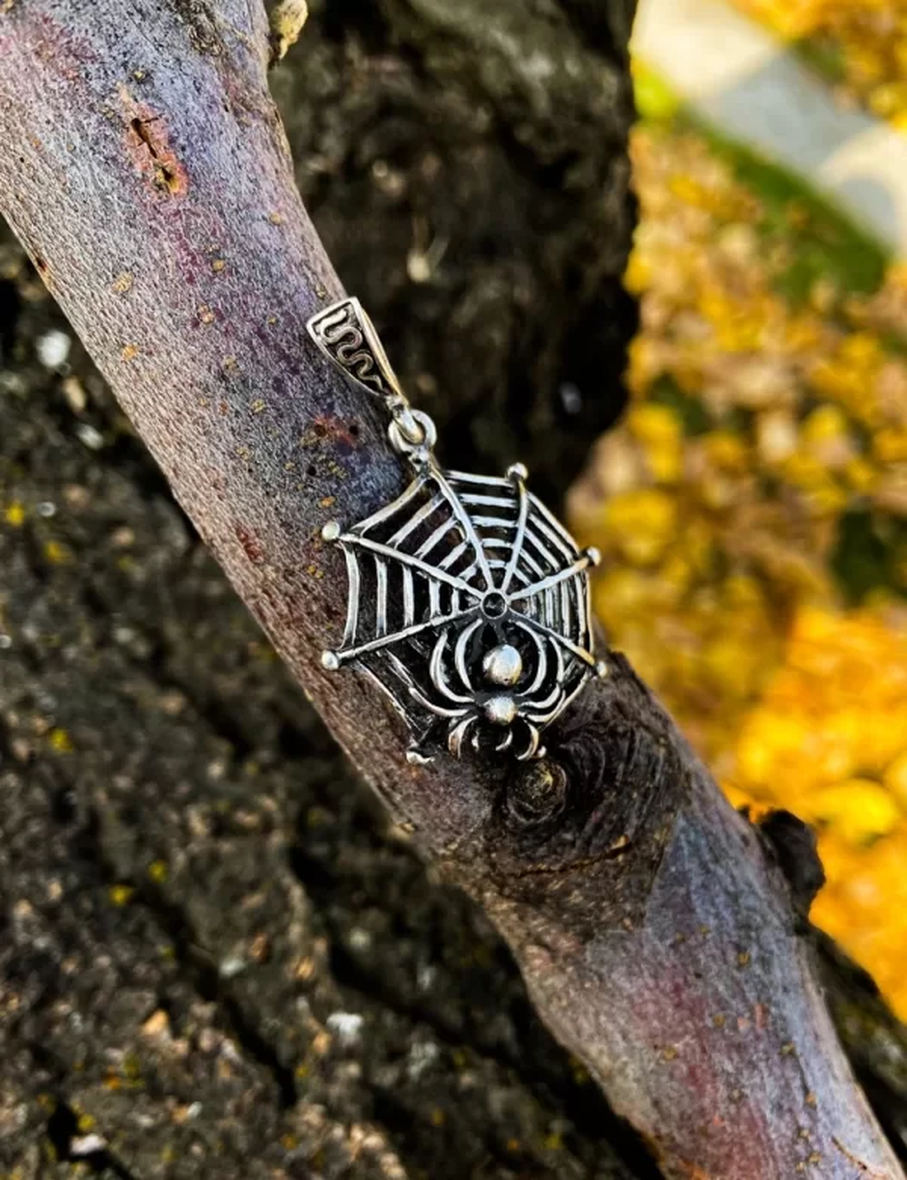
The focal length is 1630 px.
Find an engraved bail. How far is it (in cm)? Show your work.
Pixel: (371, 372)
Edge pixels: (325, 307), (428, 456)
Size in the image = sqrt((428 - 325)^2 + (456 - 307)^2) = 181 px
Physical size ≈ 1.3 cm
Distance from the camera = focal length * physical size / size in the image = 1630 * 1.3 / 181 = 11.7 cm
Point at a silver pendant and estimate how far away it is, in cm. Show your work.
Pixel: (458, 586)
Edge pixels: (345, 300), (526, 758)
Size in the image = sqrt((526 - 345)^2 + (758 - 300)^2) = 492 px
Physical size ≈ 3.7 cm
Distance from the camera = focal length * physical size / size in the image = 1630 * 3.7 / 492 = 12.3 cm
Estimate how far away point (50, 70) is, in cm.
11.6
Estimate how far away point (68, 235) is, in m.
0.120
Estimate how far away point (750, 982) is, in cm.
12.9
